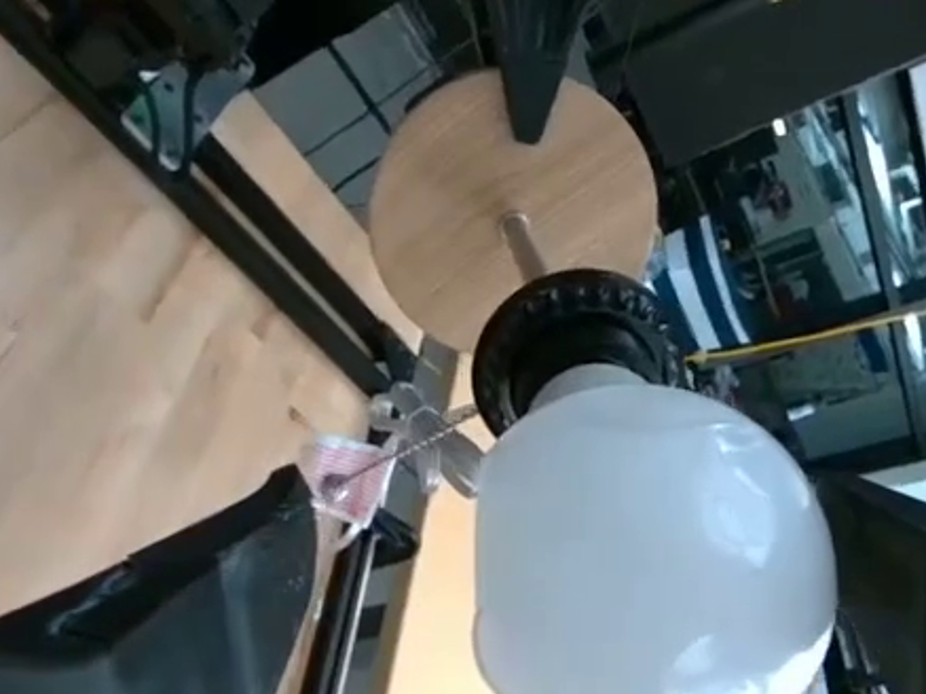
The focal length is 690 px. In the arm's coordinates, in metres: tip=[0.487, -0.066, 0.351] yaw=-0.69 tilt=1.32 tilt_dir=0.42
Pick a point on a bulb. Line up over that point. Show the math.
Bulb: at (656, 589)
Where the gripper would land: (573, 500)
Gap right in the picture ≈ 0.009 m
Gap up in the picture ≈ -0.013 m
Picture right, in the arm's axes = (cos(yaw), sin(yaw)) = (cos(-0.69), sin(-0.69)) = (0.771, -0.637)
Picture up, in the arm's axes = (-sin(yaw), cos(yaw)) = (0.637, 0.771)
Move = gap right * picture right + gap up * picture up = 0.009 * (0.771, -0.637) + (-0.013) * (0.637, 0.771) = (-0.001, -0.016) m
Goal = tip + move = (0.487, -0.066) + (-0.001, -0.016) = (0.486, -0.082) m
Distance to move = sqrt((-0.001)^2 + (-0.016)^2) = 0.016 m
Already lined up (within 0.02 m)? 0.016 < 0.02, so yes
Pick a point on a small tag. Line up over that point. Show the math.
Small tag: at (337, 455)
Where the gripper would land: (573, 500)
Gap right in the picture ≈ 0.109 m (measured in the arm's xy plane; from this camera angle, the point appears left of the landing spot)
Gap up in the picture ≈ 0.125 m
Picture right, in the arm's axes = (cos(yaw), sin(yaw)) = (cos(-0.69), sin(-0.69)) = (0.771, -0.637)
Picture up, in the arm's axes = (-sin(yaw), cos(yaw)) = (0.637, 0.771)
Move = gap right * picture right + gap up * picture up = 0.109 * (0.771, -0.637) + 0.125 * (0.637, 0.771) = (0.164, 0.027) m
Goal = tip + move = (0.487, -0.066) + (0.164, 0.027) = (0.651, -0.039) m
Distance to move = sqrt(0.164^2 + 0.027^2) = 0.166 m
Already lined up (within 0.02 m)? 0.166 >= 0.02, so no
